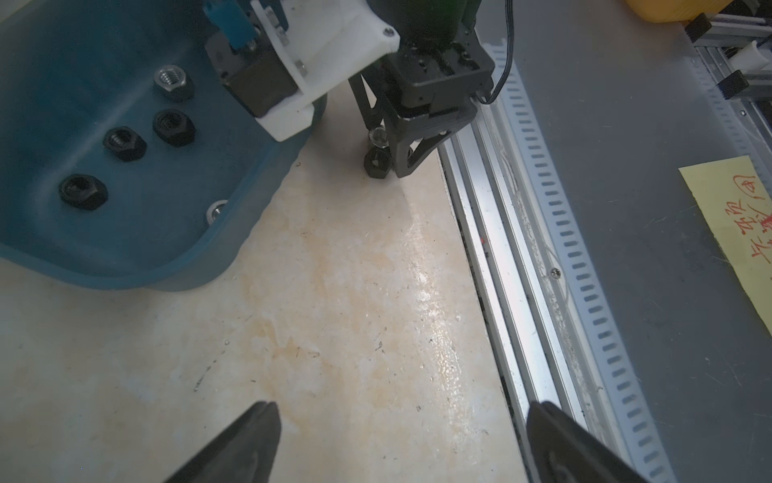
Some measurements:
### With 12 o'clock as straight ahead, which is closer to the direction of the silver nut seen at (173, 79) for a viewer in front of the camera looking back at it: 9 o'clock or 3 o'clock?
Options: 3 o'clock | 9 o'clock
3 o'clock

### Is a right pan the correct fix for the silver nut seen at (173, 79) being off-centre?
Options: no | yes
no

